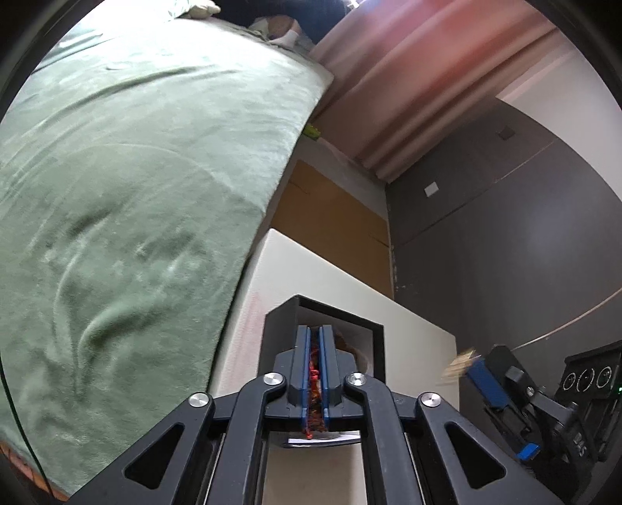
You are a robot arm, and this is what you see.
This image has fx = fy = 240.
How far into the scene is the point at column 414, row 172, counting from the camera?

55.8 inches

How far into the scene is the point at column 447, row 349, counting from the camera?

15.5 inches

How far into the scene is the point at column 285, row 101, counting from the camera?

19.1 inches

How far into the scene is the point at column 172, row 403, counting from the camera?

5.4 inches

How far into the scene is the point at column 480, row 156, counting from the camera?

37.1 inches

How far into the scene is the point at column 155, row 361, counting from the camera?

5.6 inches

